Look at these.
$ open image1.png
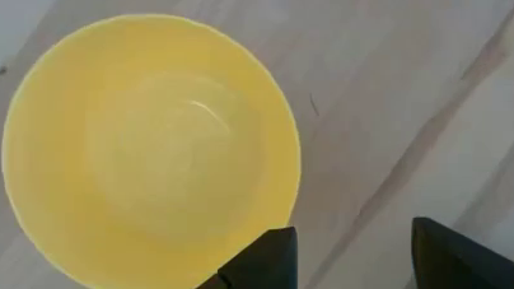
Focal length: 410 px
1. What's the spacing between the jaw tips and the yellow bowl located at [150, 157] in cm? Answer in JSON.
{"value_cm": 13.5}
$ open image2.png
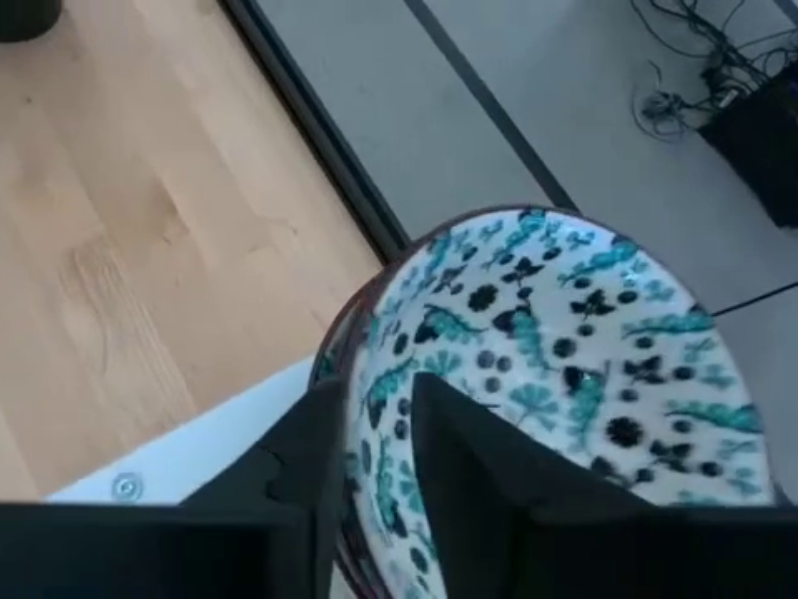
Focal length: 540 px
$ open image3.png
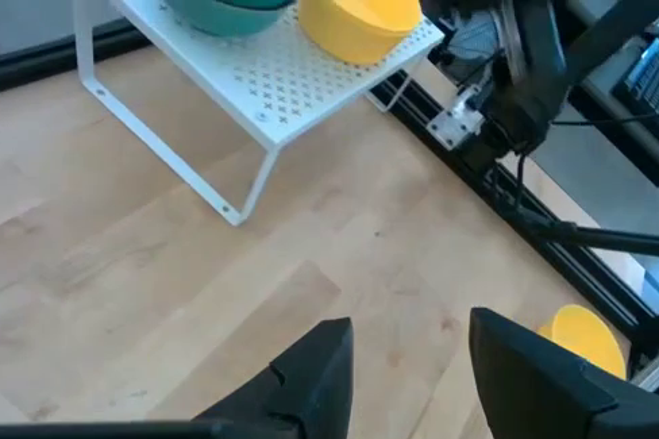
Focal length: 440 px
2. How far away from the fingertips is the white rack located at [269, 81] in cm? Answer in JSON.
{"value_cm": 30.1}
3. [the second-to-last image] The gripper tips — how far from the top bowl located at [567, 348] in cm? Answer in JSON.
{"value_cm": 9.2}
